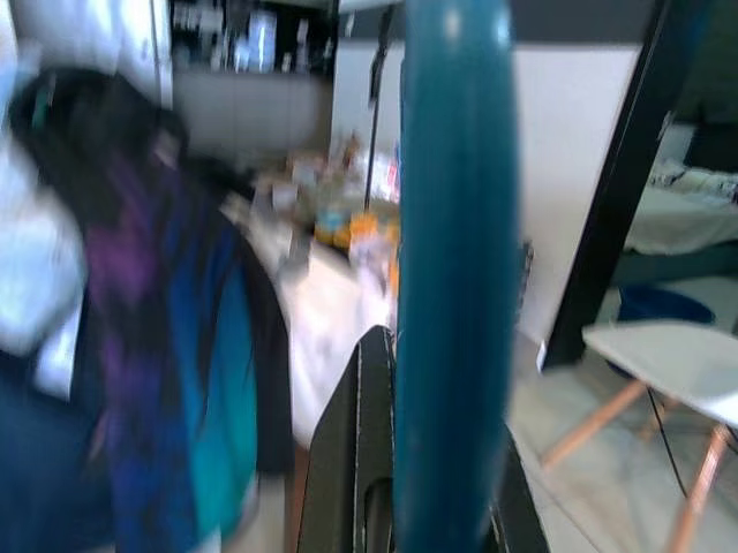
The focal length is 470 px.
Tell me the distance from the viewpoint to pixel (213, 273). 36.3 cm.
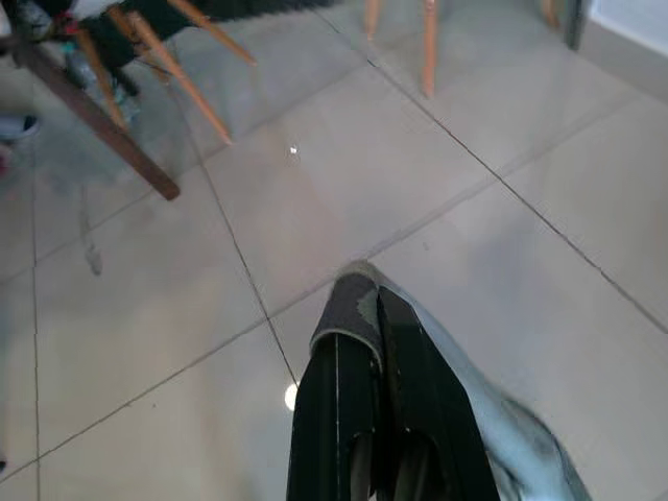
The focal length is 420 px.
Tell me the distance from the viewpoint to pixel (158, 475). 82.6 cm.
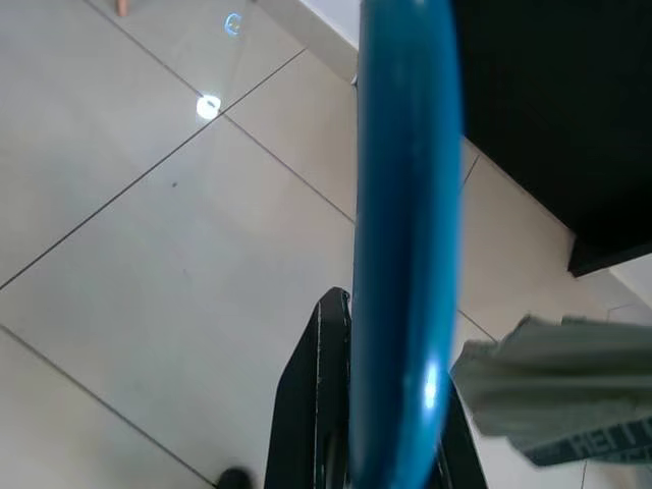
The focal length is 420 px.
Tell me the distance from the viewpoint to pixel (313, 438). 6.5 cm.
